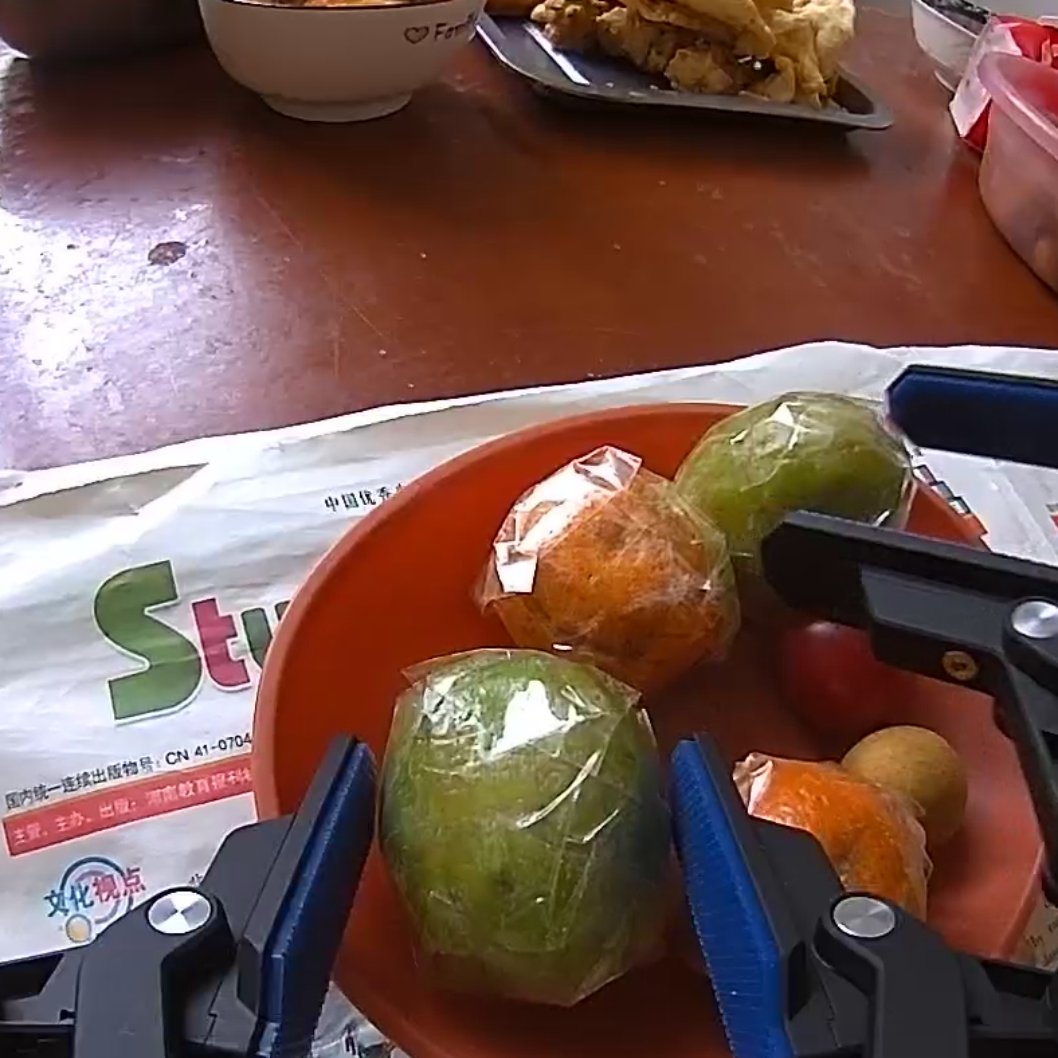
How wide does the wrapped green fruit measure, in cm? Leave out the unit.
4.1
